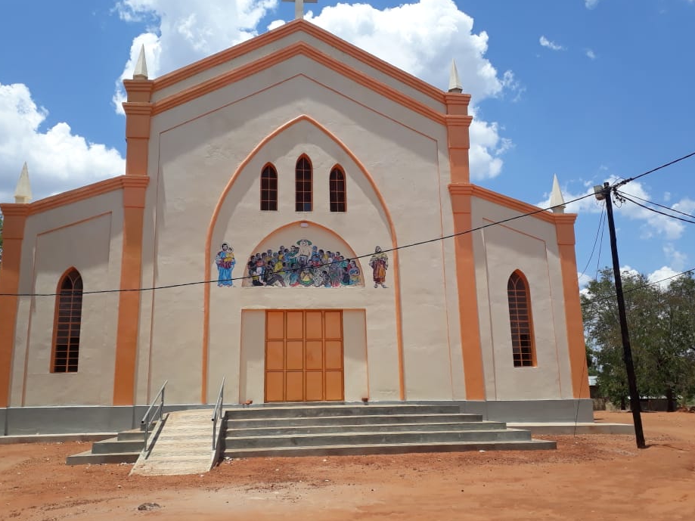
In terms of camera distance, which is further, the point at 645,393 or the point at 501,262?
the point at 645,393

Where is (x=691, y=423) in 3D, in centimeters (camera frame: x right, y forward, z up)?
(1196, 2196, -568)

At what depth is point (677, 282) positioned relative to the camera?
33840mm

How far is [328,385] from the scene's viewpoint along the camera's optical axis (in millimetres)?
16685

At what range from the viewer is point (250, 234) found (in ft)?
55.3

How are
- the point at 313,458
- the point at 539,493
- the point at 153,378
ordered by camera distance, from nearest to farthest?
the point at 539,493 → the point at 313,458 → the point at 153,378

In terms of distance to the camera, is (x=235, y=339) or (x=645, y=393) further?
(x=645, y=393)

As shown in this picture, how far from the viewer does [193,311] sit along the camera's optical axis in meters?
16.1

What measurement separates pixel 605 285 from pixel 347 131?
25.3 metres

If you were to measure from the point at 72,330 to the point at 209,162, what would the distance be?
568 cm

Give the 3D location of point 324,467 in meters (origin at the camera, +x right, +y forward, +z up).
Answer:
(-0.42, 11.58, -3.84)

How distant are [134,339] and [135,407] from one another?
1.70 metres

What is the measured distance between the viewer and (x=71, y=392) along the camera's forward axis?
606 inches

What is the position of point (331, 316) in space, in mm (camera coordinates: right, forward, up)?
(-436, 16965, -1522)

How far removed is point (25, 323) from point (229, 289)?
5156 millimetres

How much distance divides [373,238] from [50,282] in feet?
28.2

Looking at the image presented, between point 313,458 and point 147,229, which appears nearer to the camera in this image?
point 313,458

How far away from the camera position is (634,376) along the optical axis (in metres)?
14.4

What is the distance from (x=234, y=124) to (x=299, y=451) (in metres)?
9.24

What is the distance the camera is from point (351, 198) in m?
17.5

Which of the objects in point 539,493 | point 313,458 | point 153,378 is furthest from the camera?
point 153,378

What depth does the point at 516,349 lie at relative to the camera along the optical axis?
56.9 ft

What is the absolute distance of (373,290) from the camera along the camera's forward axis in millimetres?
17045
